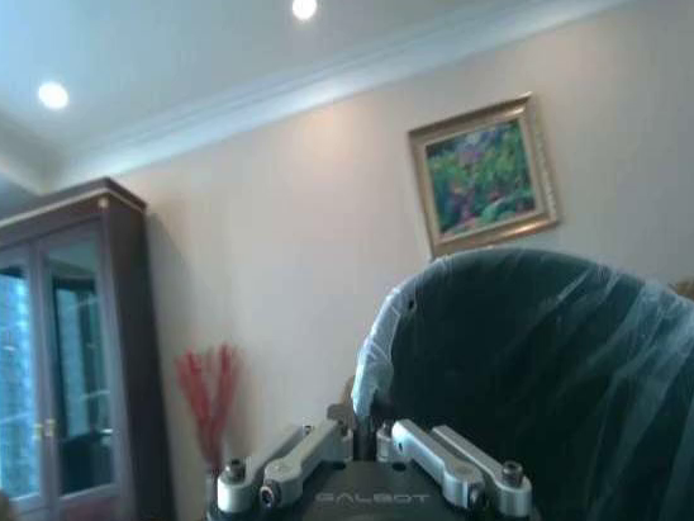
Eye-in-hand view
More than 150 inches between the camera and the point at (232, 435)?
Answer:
No
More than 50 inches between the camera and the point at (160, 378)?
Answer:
Yes
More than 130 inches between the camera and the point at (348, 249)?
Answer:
No
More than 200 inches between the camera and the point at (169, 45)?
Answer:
No
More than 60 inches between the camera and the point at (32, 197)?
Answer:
Yes
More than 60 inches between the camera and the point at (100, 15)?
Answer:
Yes
